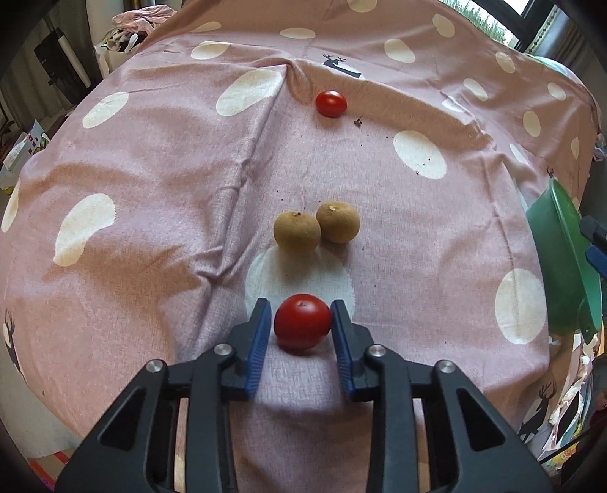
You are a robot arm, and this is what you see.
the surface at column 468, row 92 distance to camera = 12.0 inches
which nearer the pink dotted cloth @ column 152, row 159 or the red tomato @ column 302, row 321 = The red tomato
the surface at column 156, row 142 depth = 6.1 inches
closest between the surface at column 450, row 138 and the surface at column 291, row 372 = The surface at column 291, row 372
